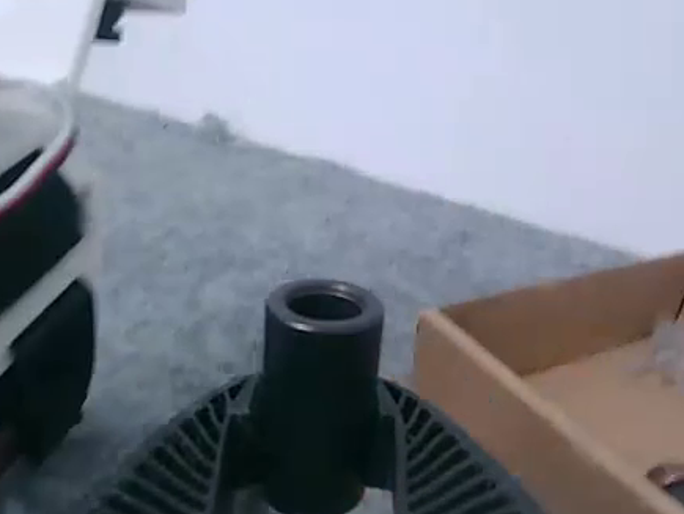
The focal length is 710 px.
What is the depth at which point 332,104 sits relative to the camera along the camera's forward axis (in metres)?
0.517

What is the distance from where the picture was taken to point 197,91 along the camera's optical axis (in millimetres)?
577

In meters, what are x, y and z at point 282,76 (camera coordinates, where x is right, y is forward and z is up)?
(-0.045, 0.529, 0.135)

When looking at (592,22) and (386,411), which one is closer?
(386,411)

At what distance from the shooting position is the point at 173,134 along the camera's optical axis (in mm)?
580

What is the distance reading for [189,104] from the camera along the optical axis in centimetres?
58.5

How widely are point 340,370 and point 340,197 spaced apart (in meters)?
0.383

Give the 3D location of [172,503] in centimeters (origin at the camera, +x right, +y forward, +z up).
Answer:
(-2.2, 9.2, -3.1)

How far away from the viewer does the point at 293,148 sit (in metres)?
0.548

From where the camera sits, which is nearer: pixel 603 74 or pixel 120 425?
pixel 120 425

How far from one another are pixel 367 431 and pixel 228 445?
0.077 ft

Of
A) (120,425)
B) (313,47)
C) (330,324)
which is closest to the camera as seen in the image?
(330,324)

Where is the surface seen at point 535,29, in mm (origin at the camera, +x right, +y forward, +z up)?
(116, 427, 137)

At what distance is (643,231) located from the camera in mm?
438

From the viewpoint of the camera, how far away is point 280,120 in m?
0.544

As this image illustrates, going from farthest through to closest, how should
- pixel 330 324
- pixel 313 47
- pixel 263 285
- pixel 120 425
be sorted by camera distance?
pixel 313 47 > pixel 263 285 > pixel 120 425 > pixel 330 324

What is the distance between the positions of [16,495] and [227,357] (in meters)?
0.102

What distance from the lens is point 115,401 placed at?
0.268 meters

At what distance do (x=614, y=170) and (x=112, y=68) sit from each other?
0.422m

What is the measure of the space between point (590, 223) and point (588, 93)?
3.24 inches

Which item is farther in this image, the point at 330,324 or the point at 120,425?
the point at 120,425

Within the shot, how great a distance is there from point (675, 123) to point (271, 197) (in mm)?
251

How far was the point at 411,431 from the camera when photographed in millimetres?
110
